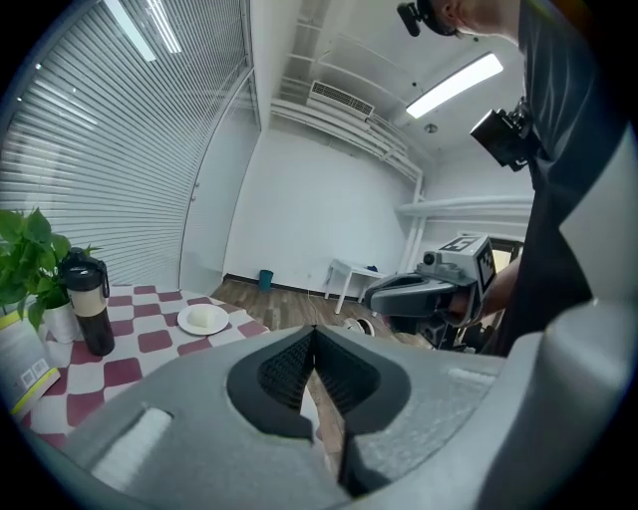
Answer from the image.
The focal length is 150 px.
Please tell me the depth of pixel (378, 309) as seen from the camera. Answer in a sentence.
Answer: In camera coordinates, pixel (378, 309) has a depth of 14 cm.
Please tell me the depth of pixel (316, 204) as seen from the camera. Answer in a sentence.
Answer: In camera coordinates, pixel (316, 204) has a depth of 246 cm.
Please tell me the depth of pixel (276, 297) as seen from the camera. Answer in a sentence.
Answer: In camera coordinates, pixel (276, 297) has a depth of 224 cm.
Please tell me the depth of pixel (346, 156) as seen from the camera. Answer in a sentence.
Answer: In camera coordinates, pixel (346, 156) has a depth of 244 cm.
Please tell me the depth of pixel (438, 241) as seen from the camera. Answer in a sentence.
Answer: In camera coordinates, pixel (438, 241) has a depth of 232 cm.
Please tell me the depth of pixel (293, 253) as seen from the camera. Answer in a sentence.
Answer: In camera coordinates, pixel (293, 253) has a depth of 251 cm.
